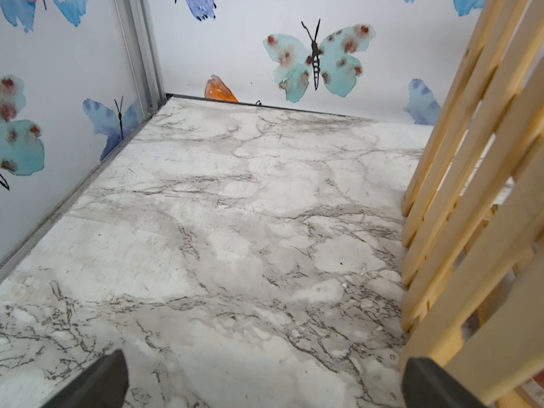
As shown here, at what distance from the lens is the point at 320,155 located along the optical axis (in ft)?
1.181

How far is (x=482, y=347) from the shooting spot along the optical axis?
0.111 meters

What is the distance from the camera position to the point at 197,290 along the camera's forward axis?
0.229 meters

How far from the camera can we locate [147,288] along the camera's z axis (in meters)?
0.229

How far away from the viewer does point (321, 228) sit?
0.278 metres

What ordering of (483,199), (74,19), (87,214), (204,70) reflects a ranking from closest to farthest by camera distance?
1. (483,199)
2. (87,214)
3. (74,19)
4. (204,70)

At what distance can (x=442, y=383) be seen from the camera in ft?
0.265

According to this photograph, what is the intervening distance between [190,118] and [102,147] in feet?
0.446

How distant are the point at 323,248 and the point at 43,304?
22.1 centimetres

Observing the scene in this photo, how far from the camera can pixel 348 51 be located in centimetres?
41.6

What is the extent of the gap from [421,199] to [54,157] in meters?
0.409

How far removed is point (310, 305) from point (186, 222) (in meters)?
0.132

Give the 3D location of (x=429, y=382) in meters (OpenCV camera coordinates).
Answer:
(0.043, 0.045, 0.083)

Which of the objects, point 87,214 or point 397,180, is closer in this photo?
point 87,214

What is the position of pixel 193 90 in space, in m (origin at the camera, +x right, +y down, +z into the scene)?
(-0.130, -0.176, 0.490)

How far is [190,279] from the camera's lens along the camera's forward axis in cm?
23.5

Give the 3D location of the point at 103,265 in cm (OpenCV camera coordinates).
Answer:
(-13.9, 4.7, 24.2)

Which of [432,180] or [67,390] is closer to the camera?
[67,390]

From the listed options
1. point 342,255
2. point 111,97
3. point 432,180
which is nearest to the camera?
point 432,180

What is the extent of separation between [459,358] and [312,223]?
166 millimetres

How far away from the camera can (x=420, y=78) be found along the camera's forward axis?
0.419m

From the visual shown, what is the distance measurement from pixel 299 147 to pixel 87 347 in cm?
28.1

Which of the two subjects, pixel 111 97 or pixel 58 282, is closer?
pixel 58 282
